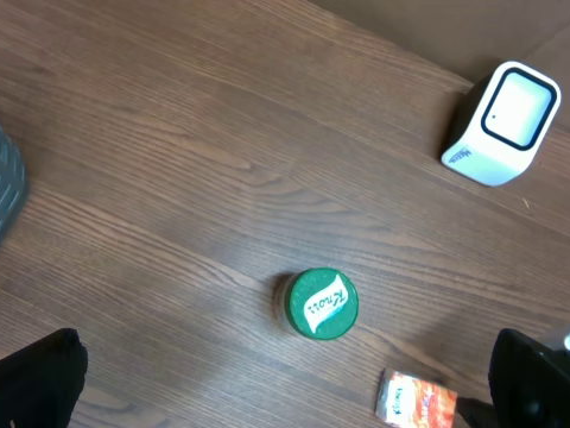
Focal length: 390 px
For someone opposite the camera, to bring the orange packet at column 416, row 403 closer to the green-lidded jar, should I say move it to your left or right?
right
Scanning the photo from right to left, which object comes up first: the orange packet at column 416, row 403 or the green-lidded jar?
the orange packet
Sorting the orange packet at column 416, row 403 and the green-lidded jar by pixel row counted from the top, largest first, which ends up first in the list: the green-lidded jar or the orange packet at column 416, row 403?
the orange packet
